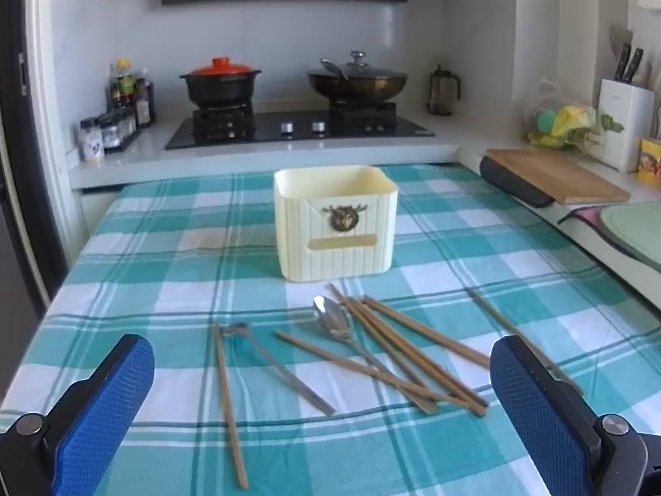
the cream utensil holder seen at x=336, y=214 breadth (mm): 161
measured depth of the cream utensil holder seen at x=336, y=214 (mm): 517
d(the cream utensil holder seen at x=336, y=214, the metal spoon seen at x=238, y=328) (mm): 189
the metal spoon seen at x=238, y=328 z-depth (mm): 454
